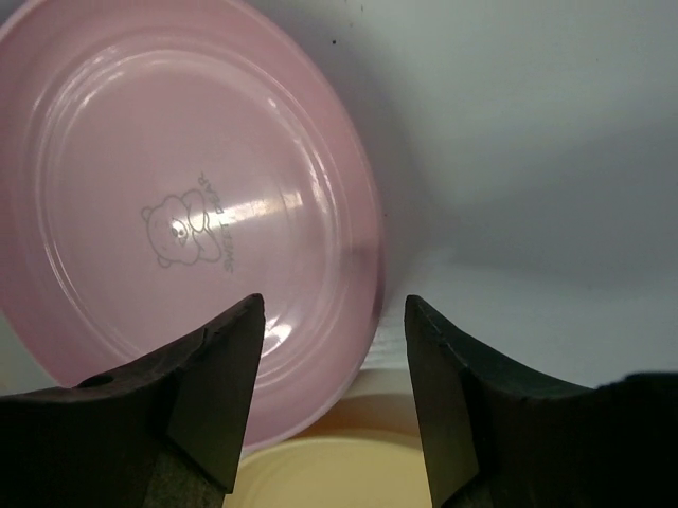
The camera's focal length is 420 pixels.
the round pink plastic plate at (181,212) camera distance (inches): 7.4
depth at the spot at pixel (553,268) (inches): 6.1
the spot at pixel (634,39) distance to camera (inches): 5.1
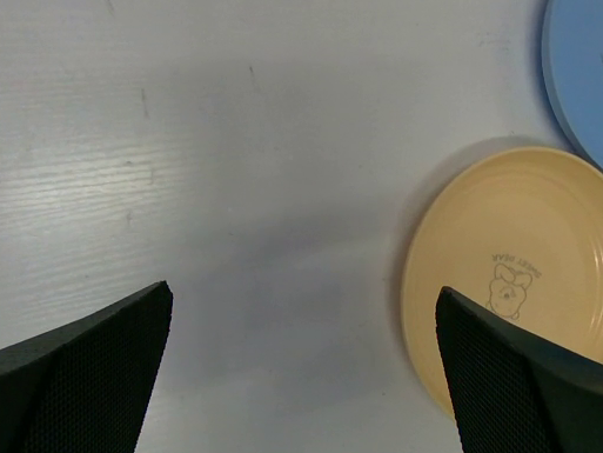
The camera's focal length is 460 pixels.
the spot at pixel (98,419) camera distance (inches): 4.0
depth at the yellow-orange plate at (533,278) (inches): 12.7
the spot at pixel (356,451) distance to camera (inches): 11.6
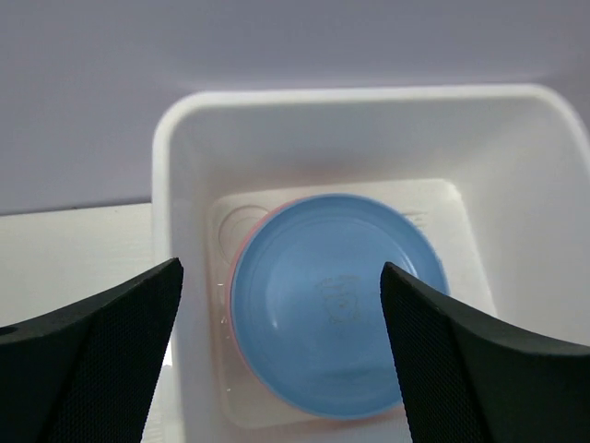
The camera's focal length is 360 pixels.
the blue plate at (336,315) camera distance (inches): 13.5
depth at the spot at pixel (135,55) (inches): 8.3
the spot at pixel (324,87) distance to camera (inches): 10.6
